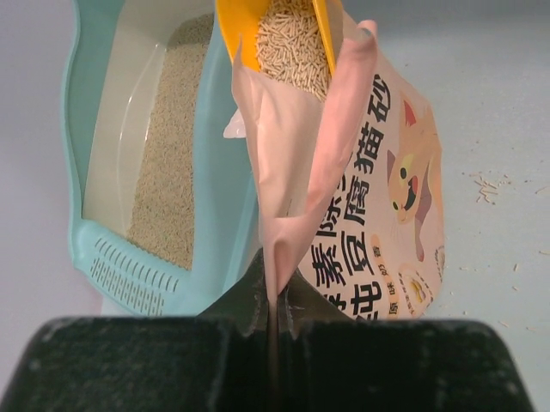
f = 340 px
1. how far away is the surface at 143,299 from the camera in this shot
41.2 cm, roughly.
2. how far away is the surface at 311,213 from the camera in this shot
9.7 cm, roughly.
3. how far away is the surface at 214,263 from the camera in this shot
34.5 cm, roughly.
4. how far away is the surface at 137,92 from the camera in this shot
54.8 cm, roughly.
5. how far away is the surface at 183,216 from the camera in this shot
51.9 cm, roughly.
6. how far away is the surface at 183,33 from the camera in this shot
53.9 cm, roughly.
